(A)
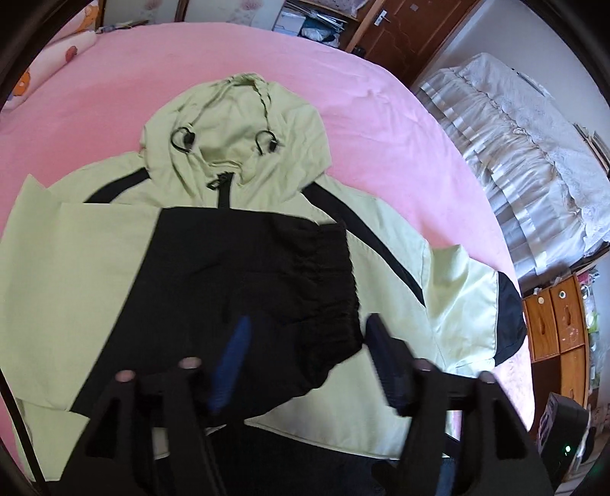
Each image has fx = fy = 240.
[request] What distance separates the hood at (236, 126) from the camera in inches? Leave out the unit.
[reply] 10.5
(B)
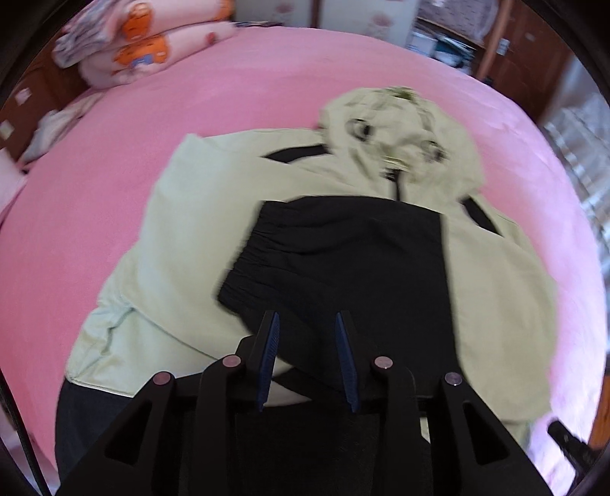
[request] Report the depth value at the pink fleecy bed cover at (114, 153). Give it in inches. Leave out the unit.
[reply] 11.7
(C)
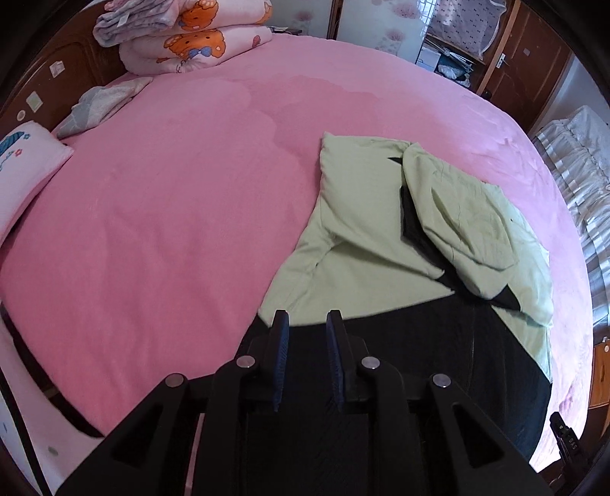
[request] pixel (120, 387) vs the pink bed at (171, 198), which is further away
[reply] pink bed at (171, 198)
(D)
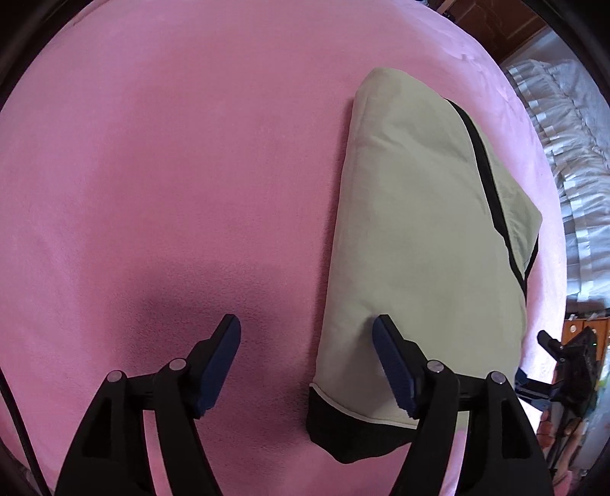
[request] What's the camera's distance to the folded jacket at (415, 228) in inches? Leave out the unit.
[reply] 5.4
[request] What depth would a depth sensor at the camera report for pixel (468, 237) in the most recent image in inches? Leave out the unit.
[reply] 5.9
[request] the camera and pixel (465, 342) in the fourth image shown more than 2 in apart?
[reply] yep
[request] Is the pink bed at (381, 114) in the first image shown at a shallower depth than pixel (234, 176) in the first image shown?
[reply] nope
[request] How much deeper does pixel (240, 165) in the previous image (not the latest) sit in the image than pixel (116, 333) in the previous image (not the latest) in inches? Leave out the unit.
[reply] 5.4
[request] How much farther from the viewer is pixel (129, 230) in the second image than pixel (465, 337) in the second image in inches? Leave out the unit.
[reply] 2.1
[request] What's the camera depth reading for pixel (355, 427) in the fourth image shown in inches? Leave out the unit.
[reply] 4.2
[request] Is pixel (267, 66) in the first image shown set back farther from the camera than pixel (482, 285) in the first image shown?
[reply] yep
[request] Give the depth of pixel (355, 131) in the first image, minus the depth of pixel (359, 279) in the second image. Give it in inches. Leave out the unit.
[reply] 8.9
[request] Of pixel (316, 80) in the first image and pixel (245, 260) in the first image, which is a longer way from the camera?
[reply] pixel (316, 80) in the first image
